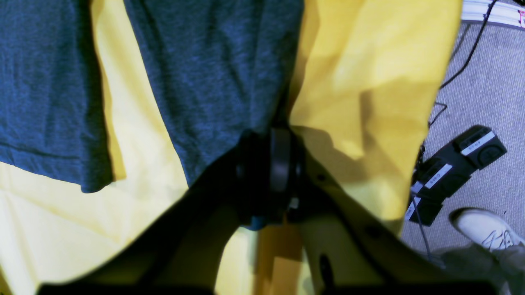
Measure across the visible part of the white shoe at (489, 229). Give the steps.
True size: about 11.2 cm
Endpoints: (481, 245), (497, 215)
Size in pixels = sqrt((497 - 481)^2 + (245 - 215)^2) = 34 px
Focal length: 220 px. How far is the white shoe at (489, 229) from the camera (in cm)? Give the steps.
Depth = focal length * true size / size in pixels = 220 * 11.2 / 34 = 72.5 cm
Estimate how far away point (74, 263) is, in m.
0.230
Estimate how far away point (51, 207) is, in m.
0.209
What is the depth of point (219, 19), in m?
0.108
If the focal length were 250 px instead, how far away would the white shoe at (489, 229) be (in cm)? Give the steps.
Depth = focal length * true size / size in pixels = 250 * 11.2 / 34 = 82.4 cm
